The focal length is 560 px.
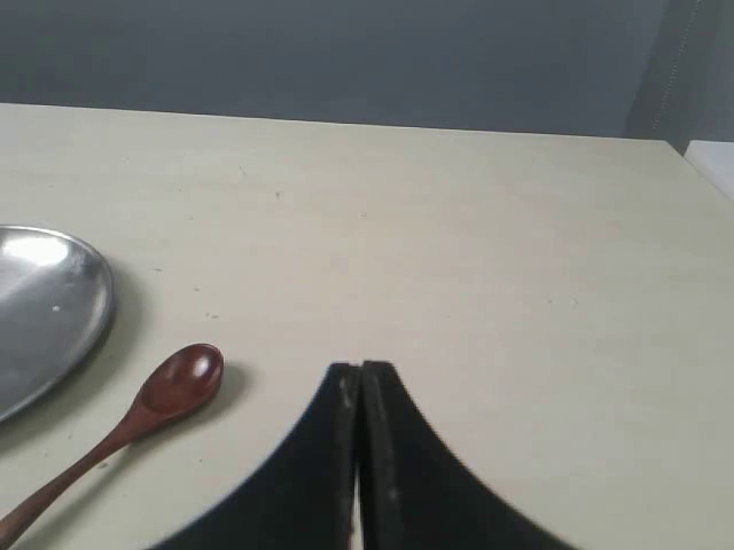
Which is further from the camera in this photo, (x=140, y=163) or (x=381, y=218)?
(x=140, y=163)

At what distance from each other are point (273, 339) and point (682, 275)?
0.331 metres

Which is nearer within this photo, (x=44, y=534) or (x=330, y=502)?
(x=330, y=502)

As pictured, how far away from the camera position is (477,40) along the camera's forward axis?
0.842 m

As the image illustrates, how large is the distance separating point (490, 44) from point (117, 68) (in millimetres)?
547

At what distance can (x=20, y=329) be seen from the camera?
0.363 metres

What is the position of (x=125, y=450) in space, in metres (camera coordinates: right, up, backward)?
(-0.127, -0.105, -0.301)

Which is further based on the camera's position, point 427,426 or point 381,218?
point 381,218

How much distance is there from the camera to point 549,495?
29.3 cm

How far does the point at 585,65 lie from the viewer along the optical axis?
88.4cm

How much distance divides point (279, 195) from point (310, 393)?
24.1 centimetres

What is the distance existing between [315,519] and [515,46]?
88.9cm

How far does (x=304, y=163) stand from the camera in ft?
1.930

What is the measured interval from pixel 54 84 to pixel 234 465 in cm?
75.1

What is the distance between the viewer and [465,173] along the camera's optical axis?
58.9 centimetres

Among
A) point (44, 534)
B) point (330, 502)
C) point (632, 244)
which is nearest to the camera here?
point (330, 502)

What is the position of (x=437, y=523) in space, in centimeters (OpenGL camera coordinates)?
(0.8, -3.0, -6.4)

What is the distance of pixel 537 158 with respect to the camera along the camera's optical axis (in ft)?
2.061

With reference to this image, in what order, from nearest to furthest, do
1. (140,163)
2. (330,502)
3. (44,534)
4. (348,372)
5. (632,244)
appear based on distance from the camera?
1. (330,502)
2. (348,372)
3. (44,534)
4. (632,244)
5. (140,163)

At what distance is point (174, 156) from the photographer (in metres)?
0.584

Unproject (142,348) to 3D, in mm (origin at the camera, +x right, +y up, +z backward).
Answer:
(-141, -62, -361)

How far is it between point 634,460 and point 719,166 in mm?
428

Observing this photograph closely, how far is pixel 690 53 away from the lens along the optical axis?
33.73 inches
